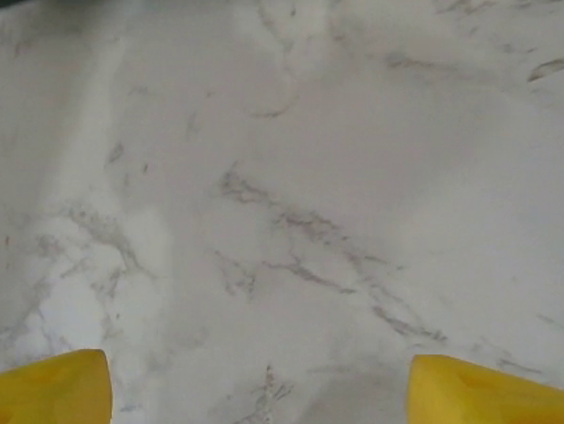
the surface at (2,252) vs the surface at (277,307) closest: surface at (277,307)
estimated depth of the surface at (361,389) (millimeters): 222
depth to the surface at (12,138) (millimeters): 365
